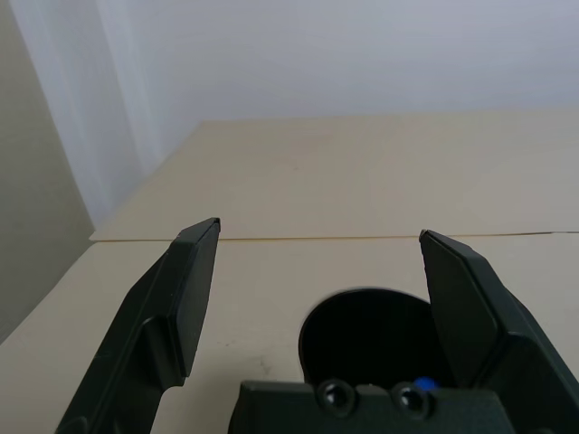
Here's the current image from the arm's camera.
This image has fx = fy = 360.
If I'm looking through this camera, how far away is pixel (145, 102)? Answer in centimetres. ~88.1 cm
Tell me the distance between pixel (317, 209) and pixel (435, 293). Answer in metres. ~0.396 m
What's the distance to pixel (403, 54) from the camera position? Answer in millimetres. ~787 mm
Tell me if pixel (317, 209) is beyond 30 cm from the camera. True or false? true
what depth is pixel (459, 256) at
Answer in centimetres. ~10.2 cm
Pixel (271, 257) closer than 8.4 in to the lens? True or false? false
